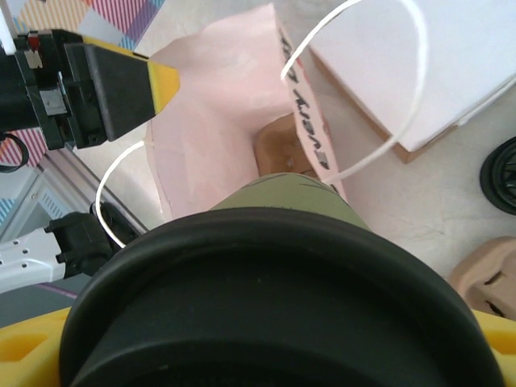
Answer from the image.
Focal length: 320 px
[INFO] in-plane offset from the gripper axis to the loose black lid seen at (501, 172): Right 0.27 m, then down 0.06 m.
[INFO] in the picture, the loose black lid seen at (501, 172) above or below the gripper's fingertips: Above.
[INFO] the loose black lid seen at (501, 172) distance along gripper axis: 0.25 m.
